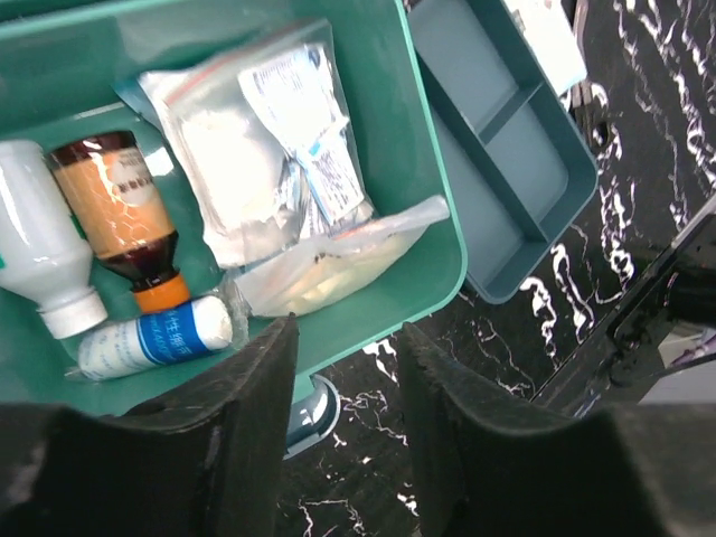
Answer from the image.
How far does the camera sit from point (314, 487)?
35.0 centimeters
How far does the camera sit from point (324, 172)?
22.5 centimeters
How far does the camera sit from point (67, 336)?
22.9 centimeters
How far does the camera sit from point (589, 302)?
43.8 centimeters
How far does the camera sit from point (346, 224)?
23.9 centimeters
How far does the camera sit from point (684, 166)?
46.0 centimeters
